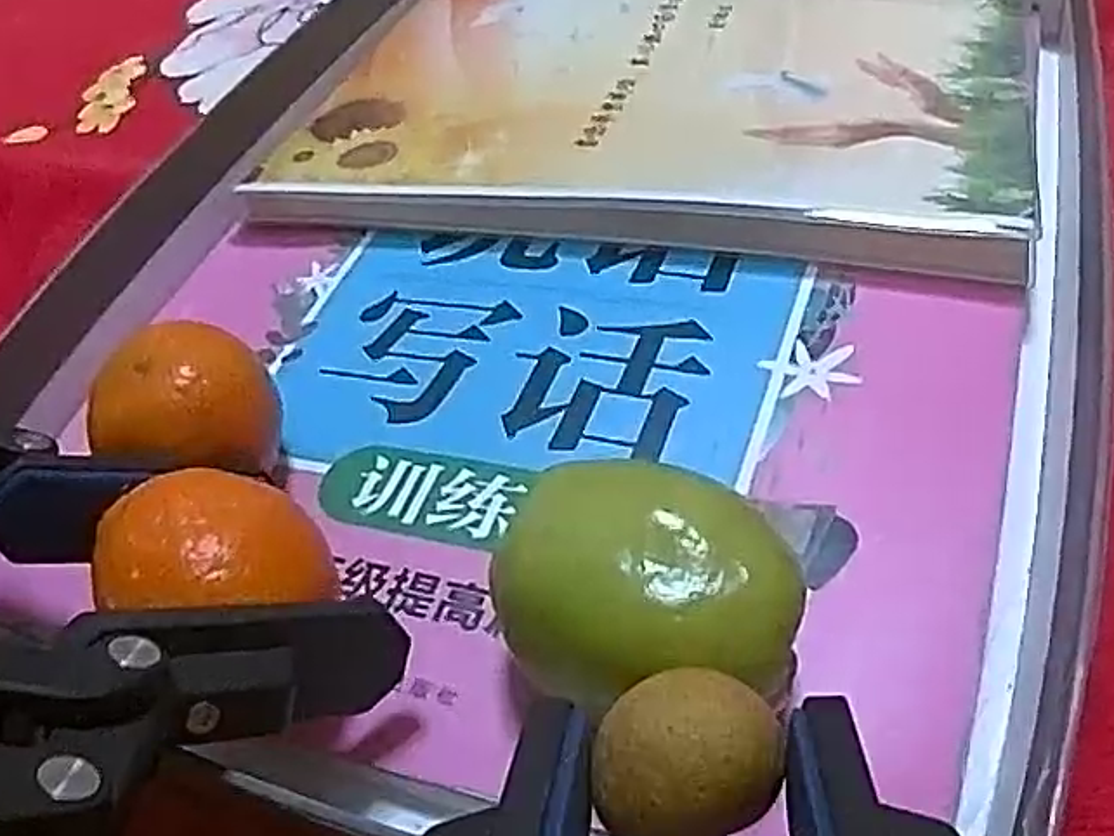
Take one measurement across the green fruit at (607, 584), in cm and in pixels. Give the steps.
True size ≈ 4.5 cm
Opposite edges: (493, 596), (797, 566)
Size in the image = √((797 − 493)² + (596 − 566)²) = 305 px
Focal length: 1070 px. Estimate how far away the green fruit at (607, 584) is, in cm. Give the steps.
Depth = focal length × true size ÷ size in the image = 1070 × 4.5 ÷ 305 = 15.8 cm
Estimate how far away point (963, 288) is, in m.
0.226
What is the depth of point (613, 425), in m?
0.209
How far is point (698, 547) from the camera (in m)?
0.145
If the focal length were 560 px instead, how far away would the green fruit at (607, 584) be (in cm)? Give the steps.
Depth = focal length × true size ÷ size in the image = 560 × 4.5 ÷ 305 = 8.3 cm
